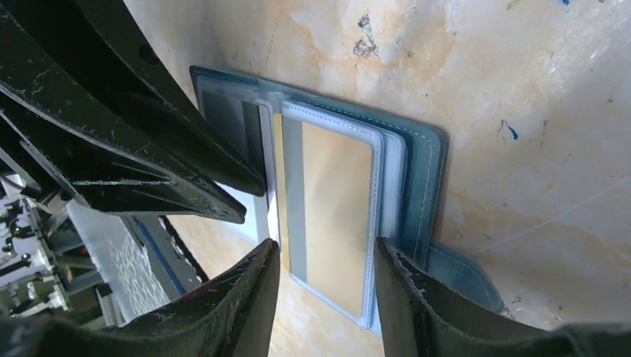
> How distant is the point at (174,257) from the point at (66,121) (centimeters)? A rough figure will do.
About 28 centimeters.
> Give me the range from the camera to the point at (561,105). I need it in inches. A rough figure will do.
4 inches, roughly.
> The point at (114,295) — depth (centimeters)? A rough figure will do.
Estimated at 84 centimeters.
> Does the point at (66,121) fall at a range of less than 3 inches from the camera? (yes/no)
No
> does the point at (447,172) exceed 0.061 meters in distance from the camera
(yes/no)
Yes
